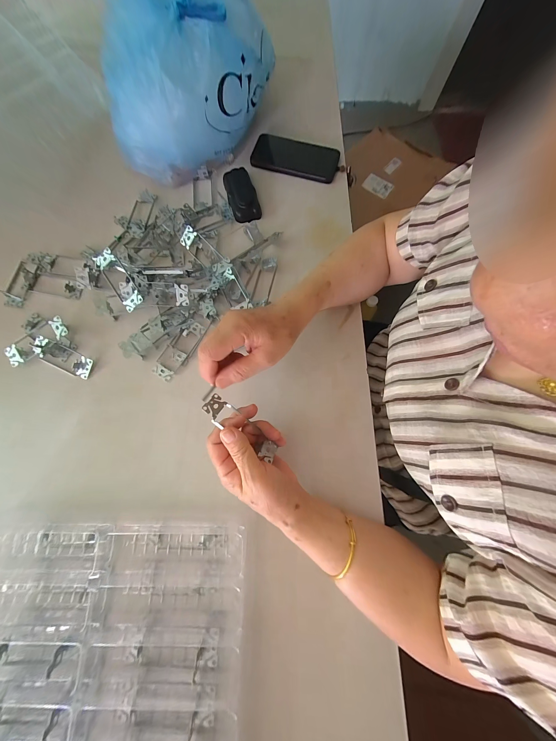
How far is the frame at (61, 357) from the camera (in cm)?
38.4
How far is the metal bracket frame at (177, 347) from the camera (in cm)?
38.8
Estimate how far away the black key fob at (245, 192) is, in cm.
45.4
